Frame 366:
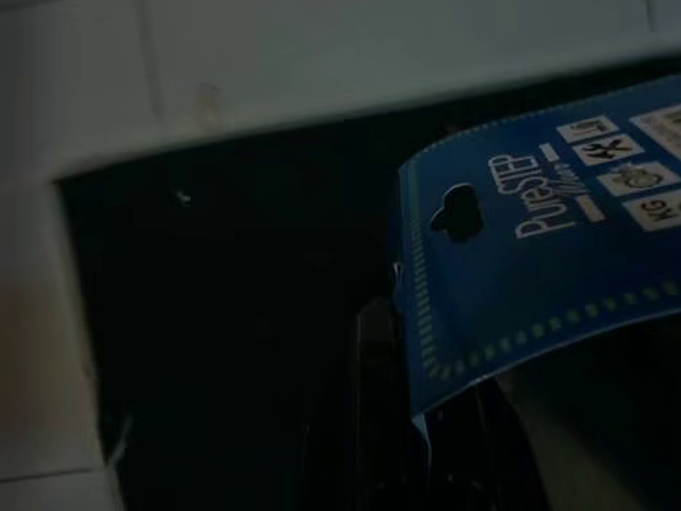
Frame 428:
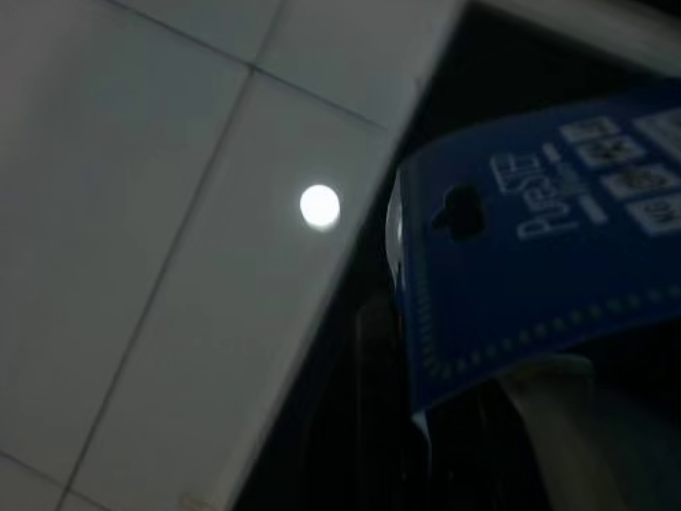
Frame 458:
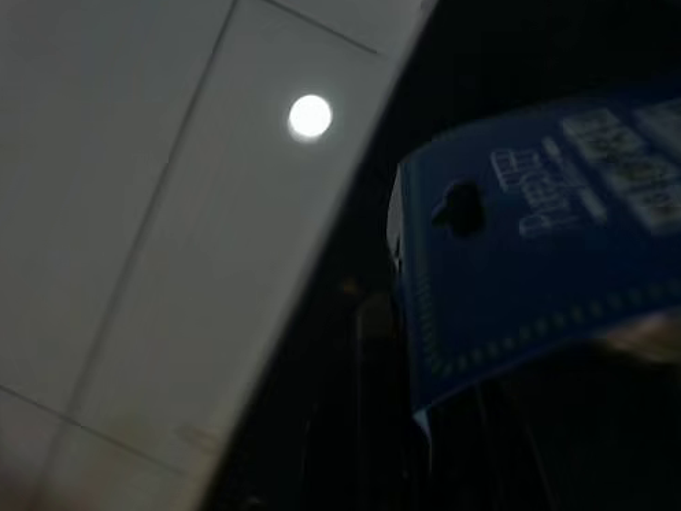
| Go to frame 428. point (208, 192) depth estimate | 86.1 cm |
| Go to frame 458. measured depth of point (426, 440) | 7.2 cm |
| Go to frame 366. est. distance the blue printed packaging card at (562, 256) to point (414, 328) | 2.2 cm |
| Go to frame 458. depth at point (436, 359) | 6.8 cm |
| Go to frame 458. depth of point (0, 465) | 90.8 cm |
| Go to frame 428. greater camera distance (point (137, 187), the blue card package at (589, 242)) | point (137, 187) |
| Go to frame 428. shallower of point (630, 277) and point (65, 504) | point (630, 277) |
